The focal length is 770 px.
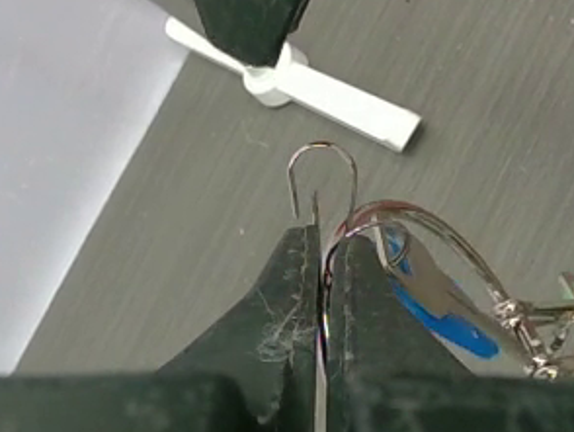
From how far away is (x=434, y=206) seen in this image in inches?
21.85

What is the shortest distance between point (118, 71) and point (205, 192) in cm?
18.7

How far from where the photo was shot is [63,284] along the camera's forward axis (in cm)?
84.6

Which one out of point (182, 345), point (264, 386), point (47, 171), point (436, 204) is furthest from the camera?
point (47, 171)

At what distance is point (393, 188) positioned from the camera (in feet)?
1.919

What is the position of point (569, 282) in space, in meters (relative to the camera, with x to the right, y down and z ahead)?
(0.169, 0.040, 0.451)

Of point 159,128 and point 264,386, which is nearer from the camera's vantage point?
point 264,386

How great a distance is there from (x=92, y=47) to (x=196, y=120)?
0.133 m

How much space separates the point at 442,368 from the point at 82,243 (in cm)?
80.1

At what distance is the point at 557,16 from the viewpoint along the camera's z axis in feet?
1.747

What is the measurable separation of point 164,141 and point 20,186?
0.508 ft

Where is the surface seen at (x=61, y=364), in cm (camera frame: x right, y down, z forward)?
(-22.8, 15.0, 80.2)

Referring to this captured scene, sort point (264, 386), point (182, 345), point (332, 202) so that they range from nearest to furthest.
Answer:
point (264, 386) < point (332, 202) < point (182, 345)

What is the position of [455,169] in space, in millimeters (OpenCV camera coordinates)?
(123, -34, 551)

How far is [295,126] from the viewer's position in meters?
0.679

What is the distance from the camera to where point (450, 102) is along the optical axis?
574mm

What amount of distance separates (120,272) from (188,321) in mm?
127

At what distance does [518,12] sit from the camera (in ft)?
1.824

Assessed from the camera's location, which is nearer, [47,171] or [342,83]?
[342,83]

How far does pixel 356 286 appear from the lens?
11.2 centimetres

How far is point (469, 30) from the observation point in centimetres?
58.2

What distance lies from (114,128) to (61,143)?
2.35 inches

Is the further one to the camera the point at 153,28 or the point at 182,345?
the point at 153,28
